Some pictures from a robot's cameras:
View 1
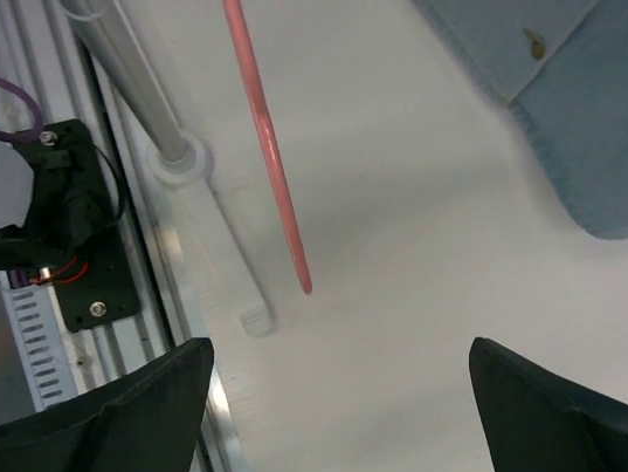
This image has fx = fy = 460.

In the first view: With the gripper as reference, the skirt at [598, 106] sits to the right.
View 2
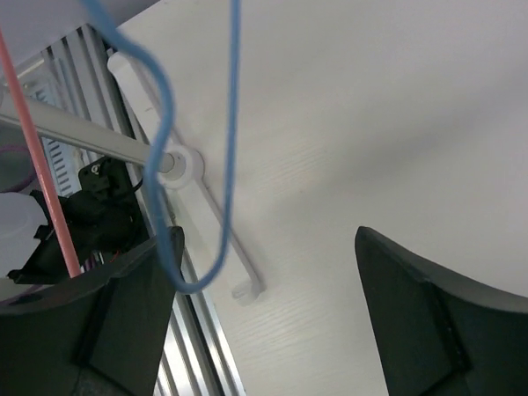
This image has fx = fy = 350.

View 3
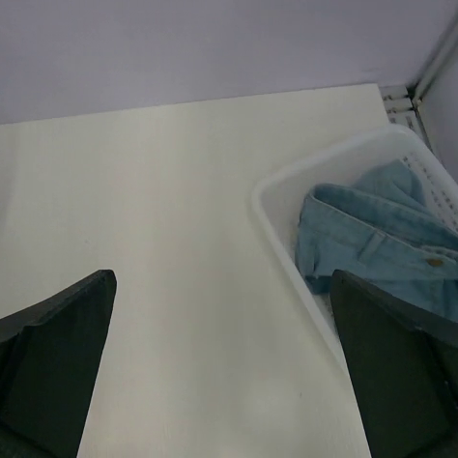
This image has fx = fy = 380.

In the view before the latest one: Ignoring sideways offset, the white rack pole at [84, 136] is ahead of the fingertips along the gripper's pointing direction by 123 mm.
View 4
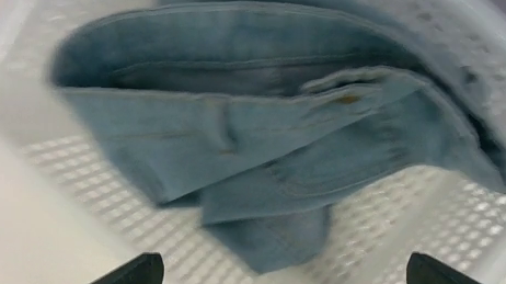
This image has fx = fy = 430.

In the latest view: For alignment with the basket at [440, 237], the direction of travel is right.
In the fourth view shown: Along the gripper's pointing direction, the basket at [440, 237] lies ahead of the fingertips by 109 mm.
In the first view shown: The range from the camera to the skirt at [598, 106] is 421 mm.
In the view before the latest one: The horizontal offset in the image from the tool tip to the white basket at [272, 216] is 69 mm right.
